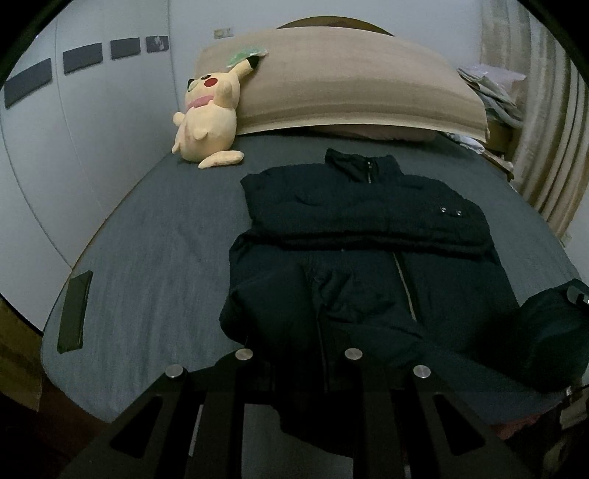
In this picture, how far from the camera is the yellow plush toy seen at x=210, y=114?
The depth is 41.3 centimeters.
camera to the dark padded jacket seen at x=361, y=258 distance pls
About 26.5 centimeters from the camera.
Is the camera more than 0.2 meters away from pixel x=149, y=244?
yes
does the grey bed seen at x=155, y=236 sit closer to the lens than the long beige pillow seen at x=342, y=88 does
yes
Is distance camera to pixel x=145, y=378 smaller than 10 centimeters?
no
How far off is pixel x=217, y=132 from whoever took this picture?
It's roughly 43.1 centimeters from the lens.
